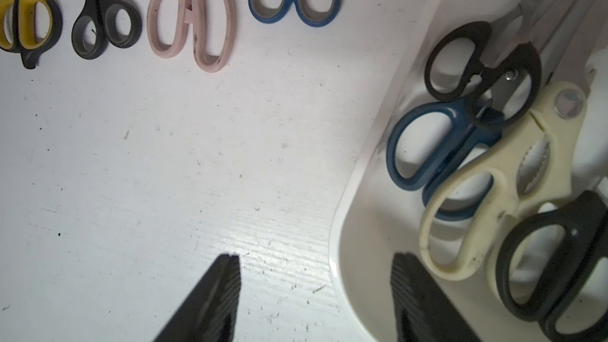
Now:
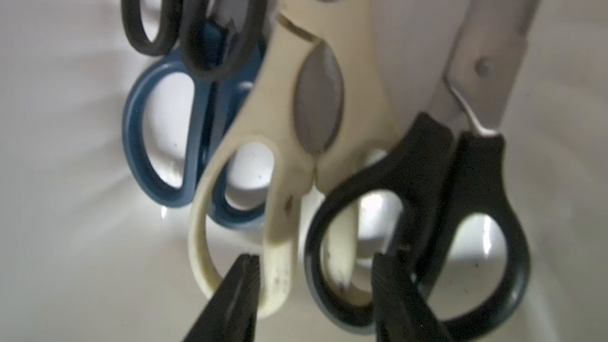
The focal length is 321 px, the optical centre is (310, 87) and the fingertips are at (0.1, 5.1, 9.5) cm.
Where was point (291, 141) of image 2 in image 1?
[514, 181]
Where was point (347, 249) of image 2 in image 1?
[518, 257]
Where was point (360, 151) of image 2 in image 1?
[548, 201]
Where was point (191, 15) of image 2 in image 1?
[480, 90]
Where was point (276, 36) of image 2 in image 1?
[528, 122]
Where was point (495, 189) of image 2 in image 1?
out of view
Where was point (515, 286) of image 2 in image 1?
out of view
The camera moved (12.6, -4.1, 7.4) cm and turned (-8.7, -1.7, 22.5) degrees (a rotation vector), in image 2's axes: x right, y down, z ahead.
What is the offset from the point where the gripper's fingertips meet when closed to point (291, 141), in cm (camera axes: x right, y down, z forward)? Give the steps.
Same point in image 1: (514, 181)
Lens distortion: small
Without the rotation = (514, 181) rotated by (8.7, 1.7, -22.5) degrees = (536, 46)
Shift in x = 536 - 291 = 245 px
Pixels from centre = 536 - 310 = 226 px
Depth = (focal length · move right - pixels from centre · move ahead) / shift = (321 · 12.6 - 226 · 7.4) / 245 = (4044.6 - 1672.4) / 245 = 2372.2 / 245 = 9.7 cm
Right of the camera = (x - centre x) · depth / focal length = (291 - 310) · 9.7 / 321 = -0.6 cm
Down from the camera = (y - centre y) · depth / focal length = (141 - 87) · 9.7 / 321 = 1.6 cm
Offset = (right, down, depth) - fingertips = (-0.6, 1.6, 9.7) - (0.1, 5.1, 9.5) = (-0.7, -3.5, 0.2) cm
Is that point where the fingertips would close? no
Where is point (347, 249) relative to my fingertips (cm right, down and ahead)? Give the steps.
Same point in image 1: (518, 257)
Lens distortion: small
Without the rotation = (518, 257) rotated by (8.7, 1.7, -22.5) degrees = (561, 114)
Shift in x = 561 - 347 = 214 px
Pixels from centre = 561 - 310 = 251 px
Depth = (focal length · move right - pixels from centre · move ahead) / shift = (321 · 12.6 - 251 · 7.4) / 214 = (4044.6 - 1857.4) / 214 = 2187.2 / 214 = 10.2 cm
Right of the camera ≈ 1.2 cm
Down from the camera ≈ 4.8 cm
Offset = (right, down, depth) - fingertips = (1.2, 4.8, 10.2) - (0.1, 5.1, 9.5) = (1.1, -0.3, 0.7) cm
Is that point where the fingertips would close? maybe
